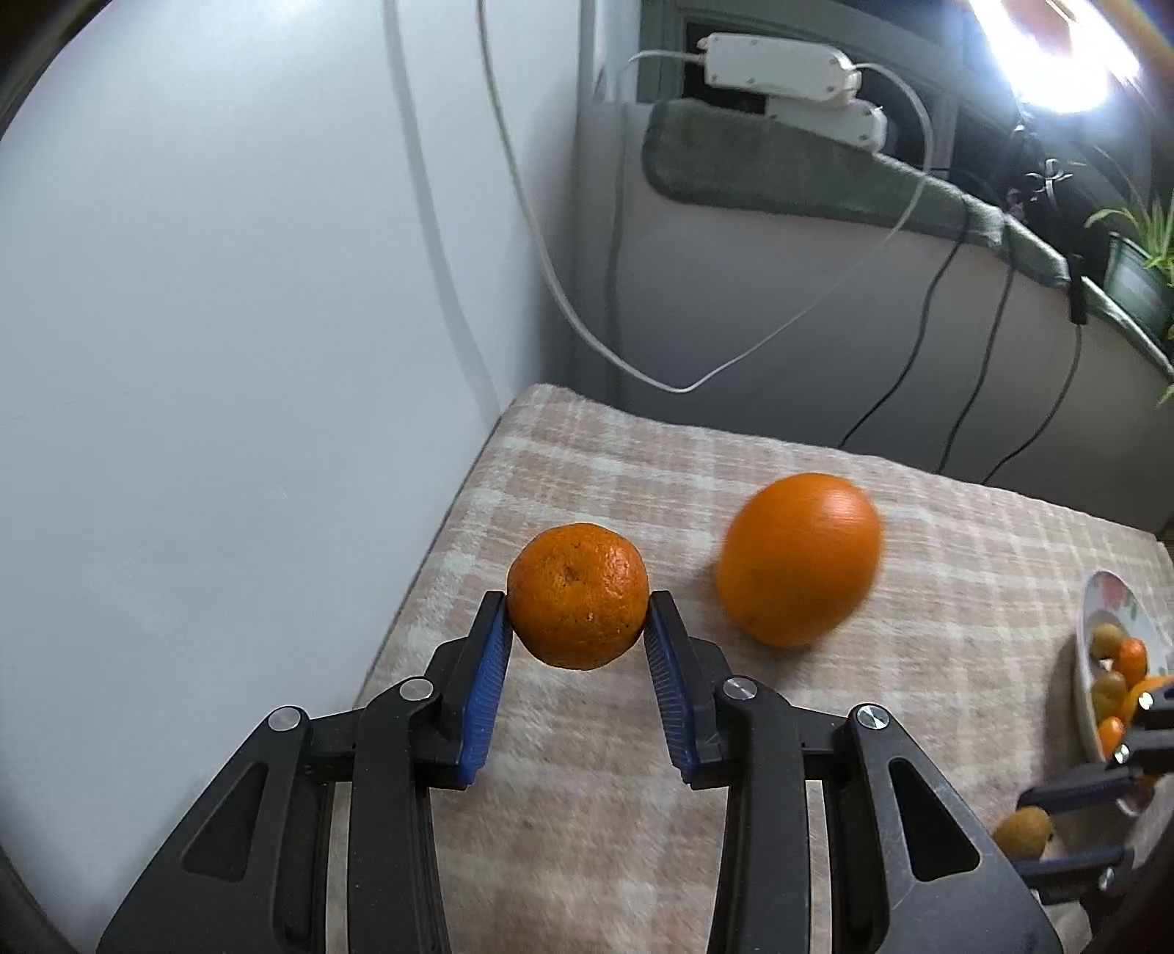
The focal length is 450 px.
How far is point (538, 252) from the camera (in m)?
0.260
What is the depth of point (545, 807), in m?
0.121
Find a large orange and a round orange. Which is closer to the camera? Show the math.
Large orange: at (800, 551), depth: about 13.8 cm
Round orange: at (577, 584), depth: about 10.5 cm
Comparison: 10.5 < 13.8
Closer to the camera: round orange
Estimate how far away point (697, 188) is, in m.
0.281
